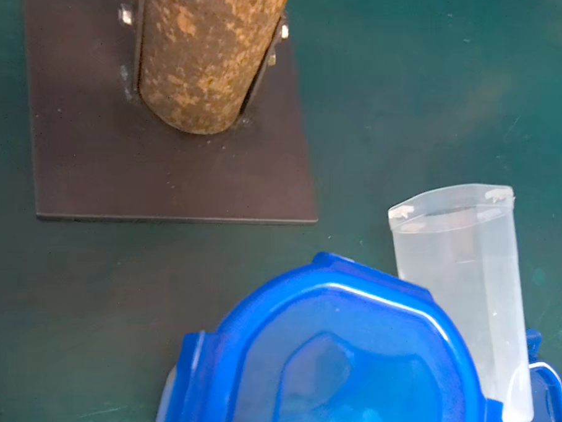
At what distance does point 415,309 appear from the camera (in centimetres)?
10.2

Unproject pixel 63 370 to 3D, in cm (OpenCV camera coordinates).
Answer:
(-9.2, 6.7, 20.0)

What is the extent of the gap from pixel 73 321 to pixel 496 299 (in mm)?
209

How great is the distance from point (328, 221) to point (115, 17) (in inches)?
5.87

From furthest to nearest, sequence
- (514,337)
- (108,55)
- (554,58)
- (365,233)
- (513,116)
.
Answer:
(554,58)
(513,116)
(365,233)
(108,55)
(514,337)

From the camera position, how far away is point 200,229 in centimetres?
24.0

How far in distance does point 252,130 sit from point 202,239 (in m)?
0.07

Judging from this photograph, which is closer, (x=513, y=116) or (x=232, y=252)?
(x=232, y=252)

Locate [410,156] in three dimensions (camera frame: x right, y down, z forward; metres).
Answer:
(0.099, -0.037, 0.309)

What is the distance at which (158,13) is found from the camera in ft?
0.63

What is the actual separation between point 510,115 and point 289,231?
25.7cm

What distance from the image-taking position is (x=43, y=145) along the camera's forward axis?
0.747 feet

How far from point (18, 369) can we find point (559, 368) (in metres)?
0.37

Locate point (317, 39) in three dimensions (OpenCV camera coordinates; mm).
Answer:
(29, -107, 308)

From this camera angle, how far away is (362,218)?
27.8 centimetres

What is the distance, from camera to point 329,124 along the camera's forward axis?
0.953 feet

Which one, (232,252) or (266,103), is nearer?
(232,252)

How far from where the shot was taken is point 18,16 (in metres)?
0.25

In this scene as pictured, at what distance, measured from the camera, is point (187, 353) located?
3.60 inches

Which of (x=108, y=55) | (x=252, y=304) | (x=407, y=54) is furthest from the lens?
(x=407, y=54)

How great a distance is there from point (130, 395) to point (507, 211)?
214 millimetres

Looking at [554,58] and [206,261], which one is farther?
[554,58]

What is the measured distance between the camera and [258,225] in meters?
0.25
